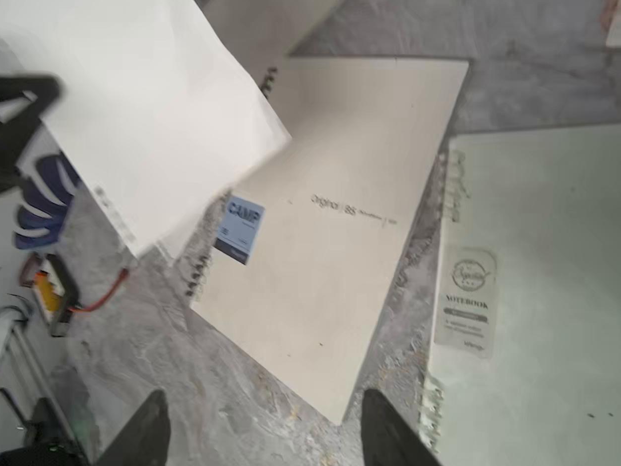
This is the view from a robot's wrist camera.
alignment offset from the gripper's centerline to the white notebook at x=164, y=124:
Left 7.5 centimetres, up 3.9 centimetres.
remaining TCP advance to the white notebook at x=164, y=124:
17.4 centimetres.
